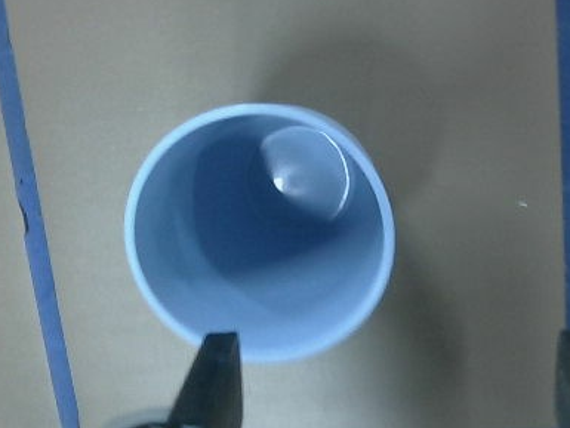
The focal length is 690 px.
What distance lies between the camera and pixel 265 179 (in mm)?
299

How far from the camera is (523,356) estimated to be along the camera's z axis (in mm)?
304

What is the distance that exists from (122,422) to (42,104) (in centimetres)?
15.1

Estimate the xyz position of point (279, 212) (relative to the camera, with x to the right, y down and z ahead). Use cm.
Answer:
(-0.2, -0.1, 30.1)

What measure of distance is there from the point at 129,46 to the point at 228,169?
6.6 cm

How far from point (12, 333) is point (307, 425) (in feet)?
0.47

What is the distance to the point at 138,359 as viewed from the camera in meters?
0.33

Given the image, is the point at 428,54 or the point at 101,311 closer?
the point at 428,54

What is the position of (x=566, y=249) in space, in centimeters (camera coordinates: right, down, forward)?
(12.1, 1.5, 29.0)

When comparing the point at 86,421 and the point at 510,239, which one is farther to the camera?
the point at 86,421

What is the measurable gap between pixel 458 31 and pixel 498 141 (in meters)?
0.05

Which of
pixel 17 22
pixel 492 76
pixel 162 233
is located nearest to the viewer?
pixel 162 233

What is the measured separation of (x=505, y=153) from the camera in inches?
11.15

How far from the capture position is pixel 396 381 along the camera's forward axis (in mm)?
315

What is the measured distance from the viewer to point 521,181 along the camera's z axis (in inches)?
11.23

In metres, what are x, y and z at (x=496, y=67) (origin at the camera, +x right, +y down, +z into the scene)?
(0.086, -0.060, 0.275)

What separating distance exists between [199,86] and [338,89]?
0.06m

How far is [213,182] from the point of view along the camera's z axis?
27.8cm

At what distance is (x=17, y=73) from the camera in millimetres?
302

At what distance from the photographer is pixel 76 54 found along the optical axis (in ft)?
0.97

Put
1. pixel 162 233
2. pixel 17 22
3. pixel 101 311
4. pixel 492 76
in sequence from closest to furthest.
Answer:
1. pixel 162 233
2. pixel 492 76
3. pixel 17 22
4. pixel 101 311

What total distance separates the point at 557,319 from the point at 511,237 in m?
0.04
